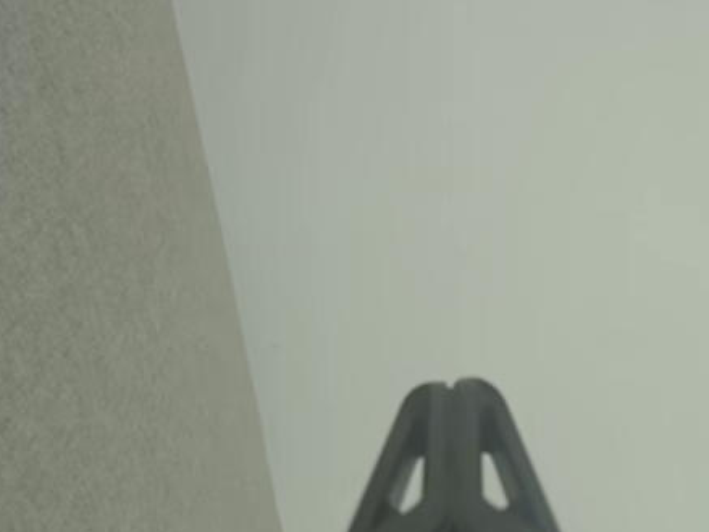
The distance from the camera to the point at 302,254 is 70.2 centimetres.
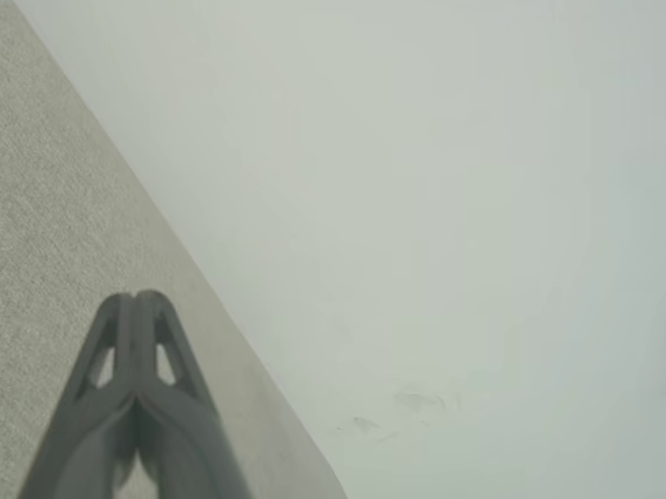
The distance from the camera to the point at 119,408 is 7.3 centimetres.
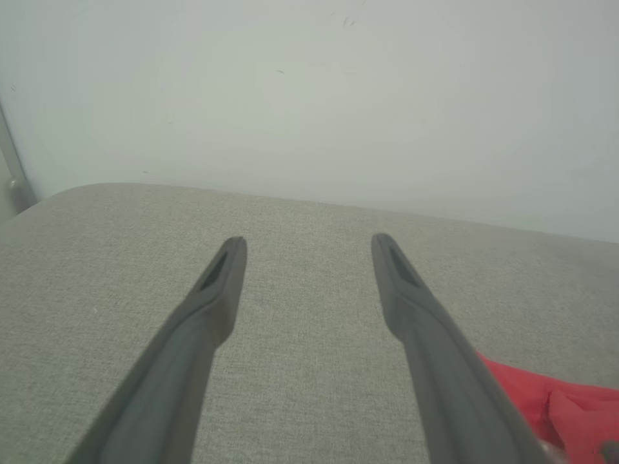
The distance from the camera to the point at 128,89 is 60.7 centimetres.
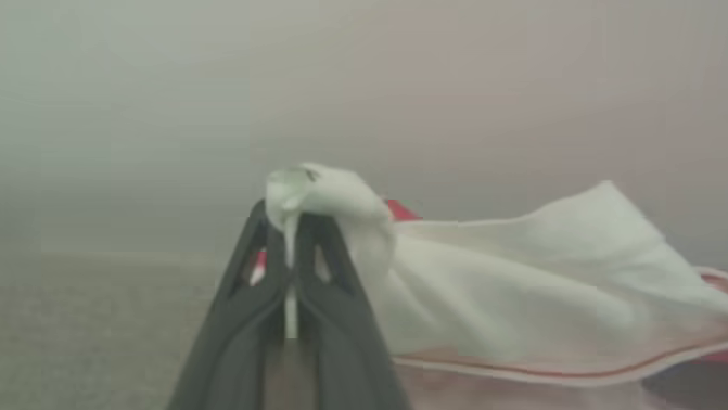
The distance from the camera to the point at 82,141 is 39.8 centimetres.
